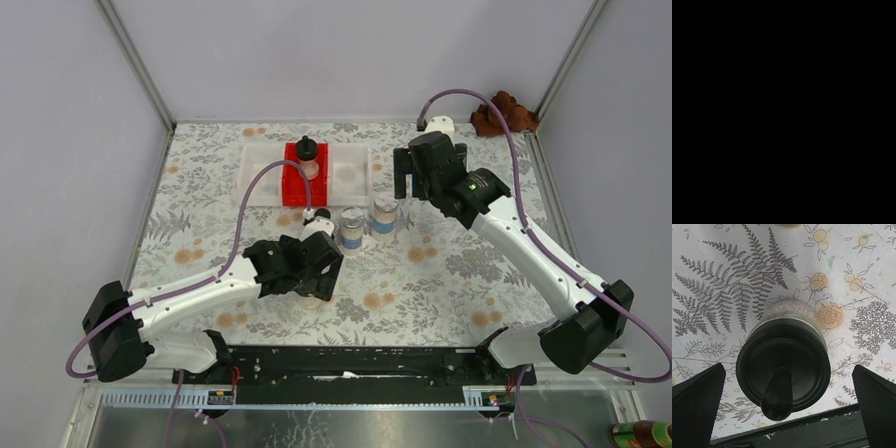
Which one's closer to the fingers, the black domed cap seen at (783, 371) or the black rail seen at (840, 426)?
black domed cap
